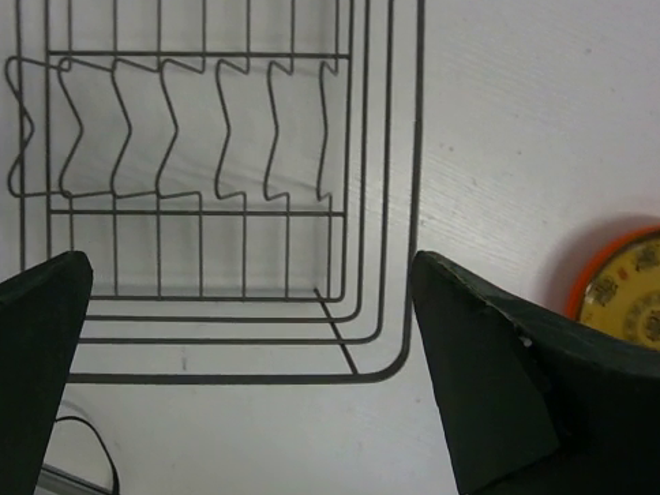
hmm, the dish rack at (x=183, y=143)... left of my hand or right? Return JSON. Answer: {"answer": "left"}
